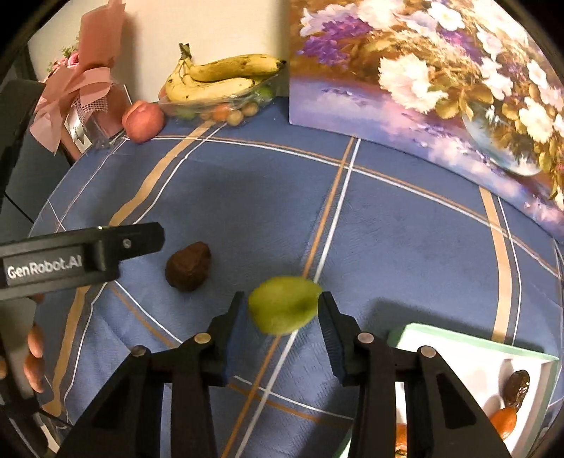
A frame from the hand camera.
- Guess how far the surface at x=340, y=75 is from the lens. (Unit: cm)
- 19.3 cm
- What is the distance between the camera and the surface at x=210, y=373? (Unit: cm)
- 6.2 cm
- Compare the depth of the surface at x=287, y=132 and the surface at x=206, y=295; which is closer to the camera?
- the surface at x=206, y=295
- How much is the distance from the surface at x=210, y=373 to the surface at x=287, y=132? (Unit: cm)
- 27.3 cm
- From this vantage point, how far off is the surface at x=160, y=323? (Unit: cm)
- 15.3 cm
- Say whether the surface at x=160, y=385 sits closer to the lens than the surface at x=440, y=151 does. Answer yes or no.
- yes
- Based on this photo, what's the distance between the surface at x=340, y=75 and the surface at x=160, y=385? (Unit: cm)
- 30.9 cm
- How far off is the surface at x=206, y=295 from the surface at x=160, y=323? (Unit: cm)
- 5.0 cm
